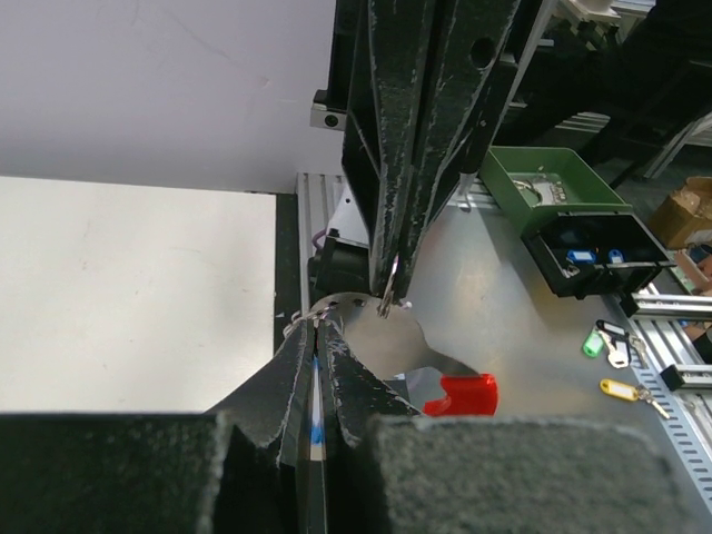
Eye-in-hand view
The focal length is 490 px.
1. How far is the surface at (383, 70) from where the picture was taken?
15.4 centimetres.
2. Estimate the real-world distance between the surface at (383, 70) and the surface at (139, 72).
65.9 centimetres.
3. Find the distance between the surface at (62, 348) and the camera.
54.2 centimetres.
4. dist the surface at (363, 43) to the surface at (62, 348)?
53.5 centimetres.
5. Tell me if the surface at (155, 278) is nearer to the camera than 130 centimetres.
Yes.
